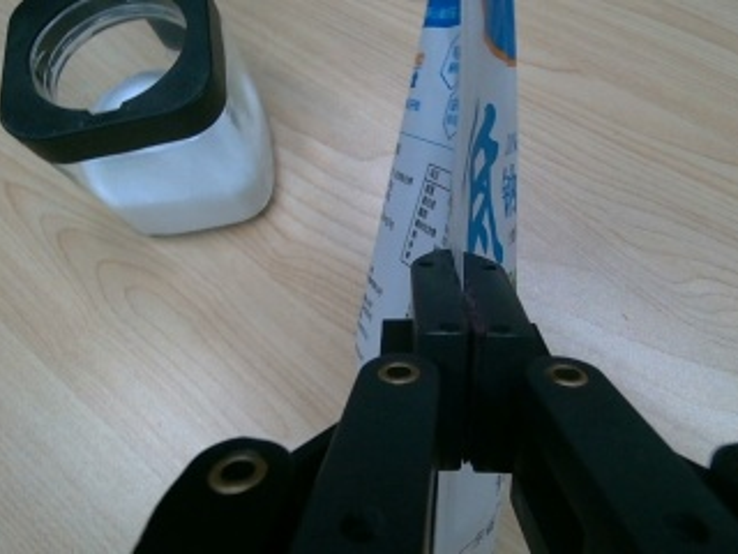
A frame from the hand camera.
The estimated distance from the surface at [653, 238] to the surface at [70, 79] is 25 cm.
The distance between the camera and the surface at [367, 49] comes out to 27 cm.
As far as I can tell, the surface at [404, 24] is 28 cm from the camera.
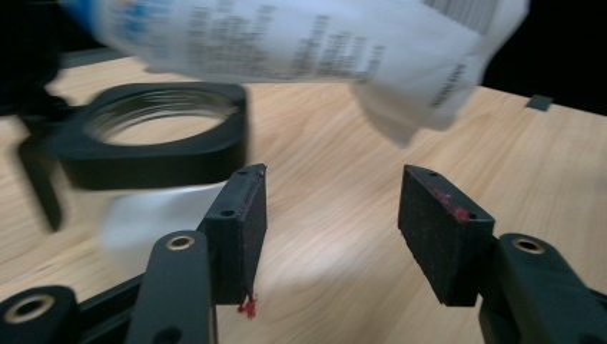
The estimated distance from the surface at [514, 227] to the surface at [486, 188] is 4 cm.
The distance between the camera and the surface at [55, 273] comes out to 16 cm.
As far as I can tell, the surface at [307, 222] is 20 cm from the camera.
